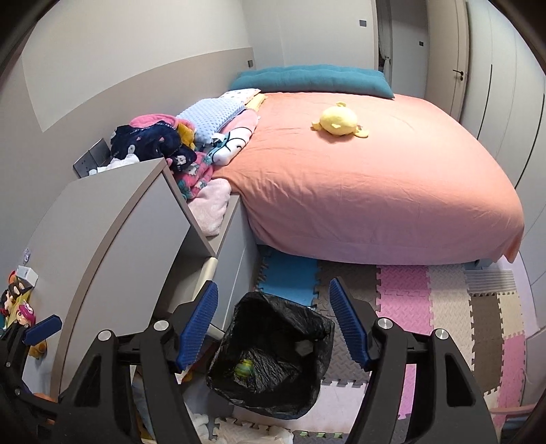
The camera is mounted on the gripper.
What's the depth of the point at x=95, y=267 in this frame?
20.7 centimeters.
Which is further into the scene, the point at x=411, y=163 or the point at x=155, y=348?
The point at x=411, y=163.
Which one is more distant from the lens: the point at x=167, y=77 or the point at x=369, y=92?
The point at x=369, y=92.
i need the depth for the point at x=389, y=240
75.9 centimeters.
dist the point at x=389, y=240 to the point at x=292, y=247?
40.9 centimeters.
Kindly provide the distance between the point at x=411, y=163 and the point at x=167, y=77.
127.5 centimeters.
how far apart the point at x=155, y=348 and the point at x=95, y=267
24.8 centimeters.
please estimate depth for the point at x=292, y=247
88.4 centimeters.
